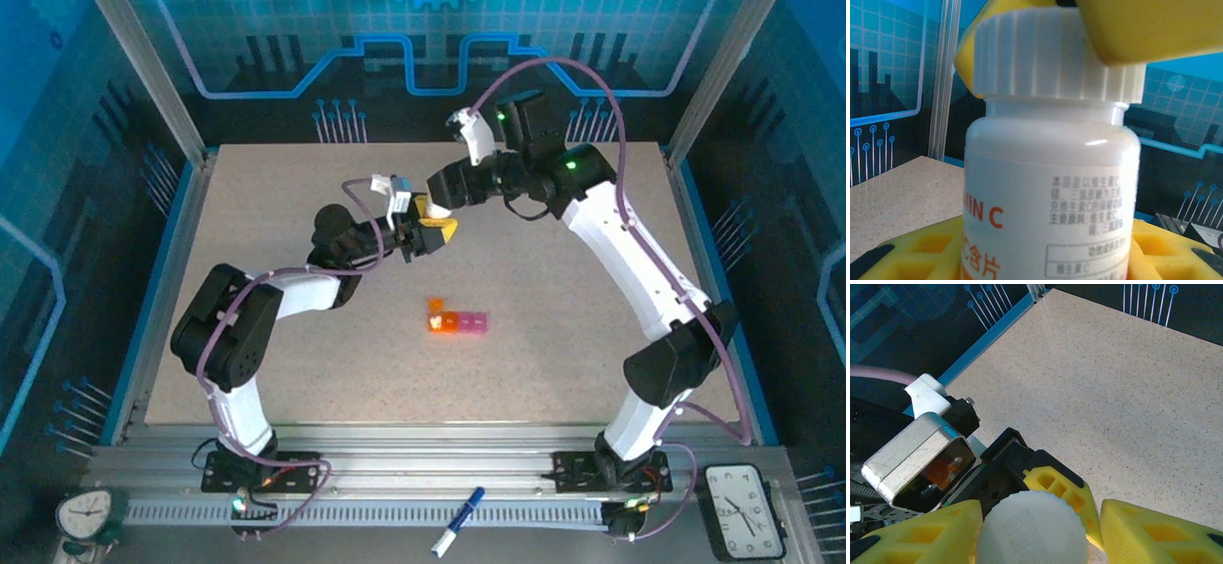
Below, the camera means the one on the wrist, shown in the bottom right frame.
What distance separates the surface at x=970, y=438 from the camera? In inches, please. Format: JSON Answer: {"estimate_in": 6.3}
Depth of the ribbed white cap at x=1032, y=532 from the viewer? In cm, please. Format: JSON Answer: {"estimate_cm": 7.5}
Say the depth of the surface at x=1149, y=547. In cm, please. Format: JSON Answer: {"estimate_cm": 5.7}
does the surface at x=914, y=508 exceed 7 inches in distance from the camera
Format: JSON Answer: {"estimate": false}
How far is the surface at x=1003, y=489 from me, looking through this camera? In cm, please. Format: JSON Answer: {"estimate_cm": 17.0}
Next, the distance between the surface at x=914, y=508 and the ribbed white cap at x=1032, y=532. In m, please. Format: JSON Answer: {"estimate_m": 0.070}
